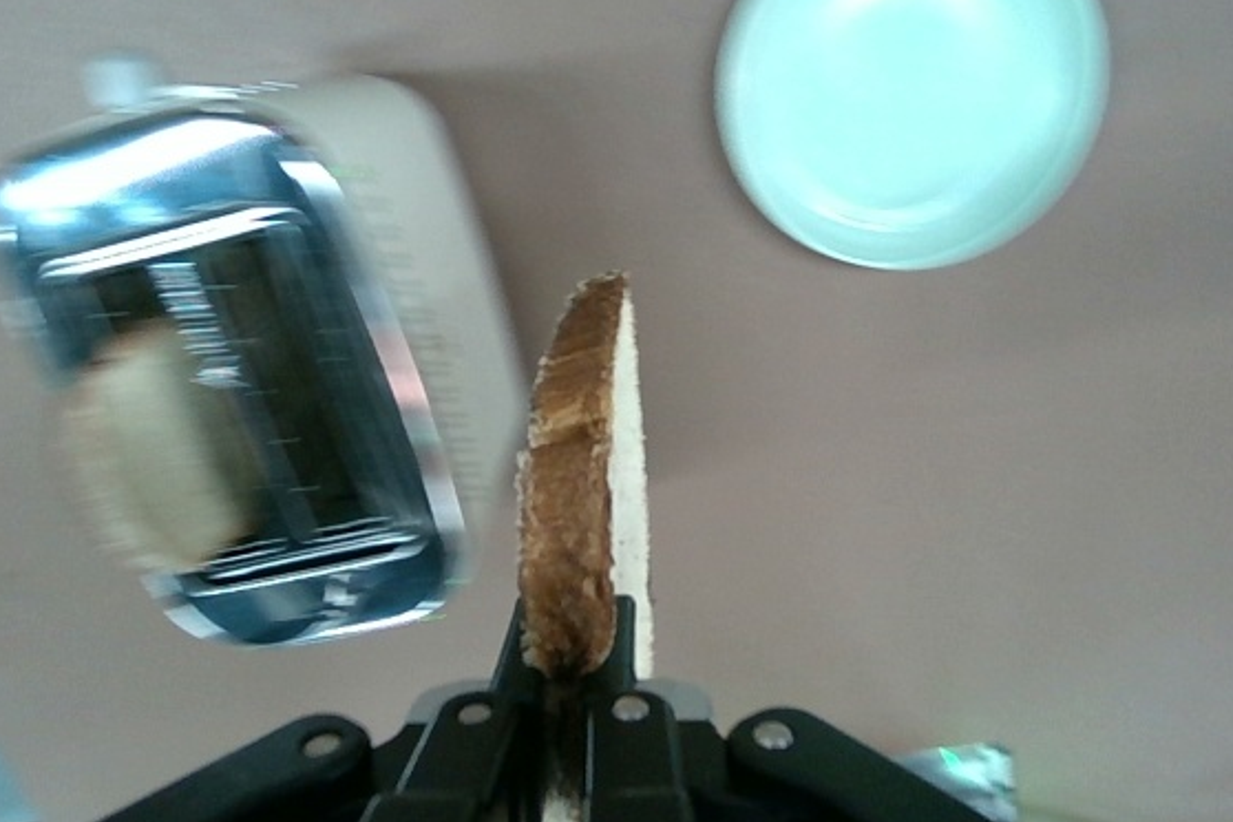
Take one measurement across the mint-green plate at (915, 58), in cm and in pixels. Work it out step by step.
Physical size ≈ 21.6 cm
Edges: (719, 77), (1105, 77)
Size in pixels = 1105 - 719 = 386 px
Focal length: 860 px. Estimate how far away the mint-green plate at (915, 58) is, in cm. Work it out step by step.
Depth = focal length × physical size / size in pixels = 860 × 21.6 / 386 = 48.1 cm
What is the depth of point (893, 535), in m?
0.58
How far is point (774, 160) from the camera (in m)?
0.49
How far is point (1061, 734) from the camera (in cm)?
63.1
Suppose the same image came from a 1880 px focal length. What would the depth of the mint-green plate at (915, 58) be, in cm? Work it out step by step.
Depth = focal length × physical size / size in pixels = 1880 × 21.6 / 386 = 105.2 cm
